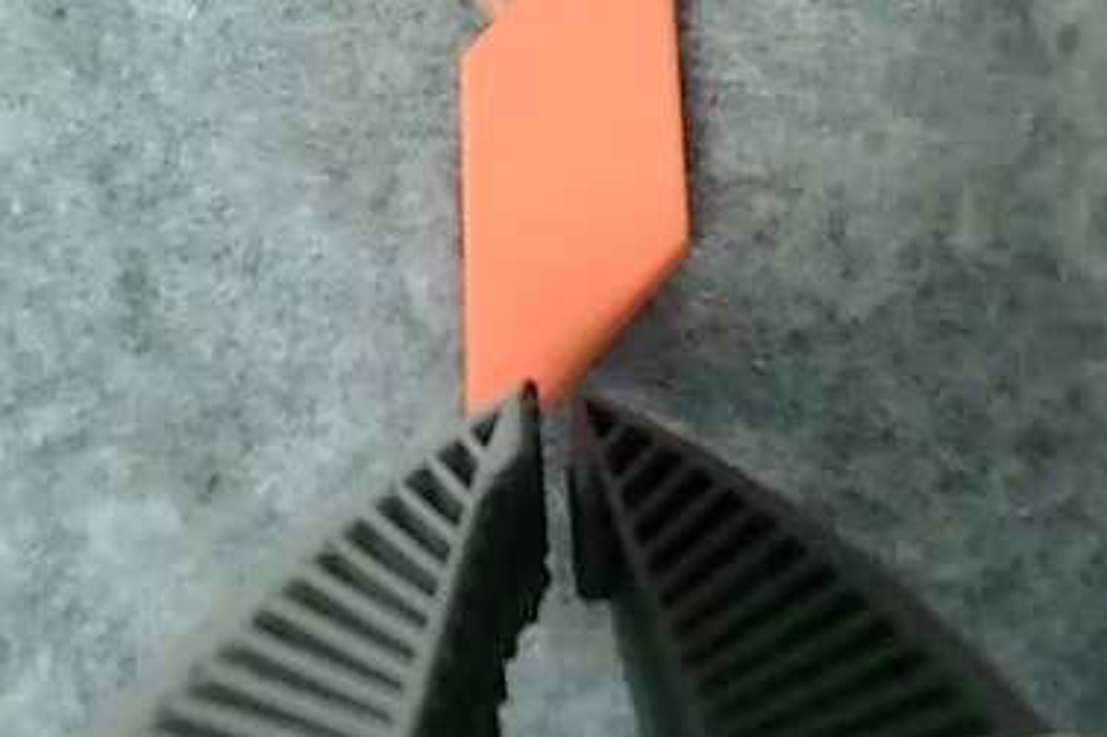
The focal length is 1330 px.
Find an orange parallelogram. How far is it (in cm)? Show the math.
Position in the image: (579, 154)
Endpoints: (461, 149), (685, 145)
Span in the image = √((685 - 461)² + (149 - 145)²) = 224 px
True span ≈ 2.4 cm
Distance = focal length · true span / span in the image = 1330 · 2.4 / 224 = 14.2 cm
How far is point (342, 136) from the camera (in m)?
0.153
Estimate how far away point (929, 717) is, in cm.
8.4
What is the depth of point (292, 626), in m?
0.093
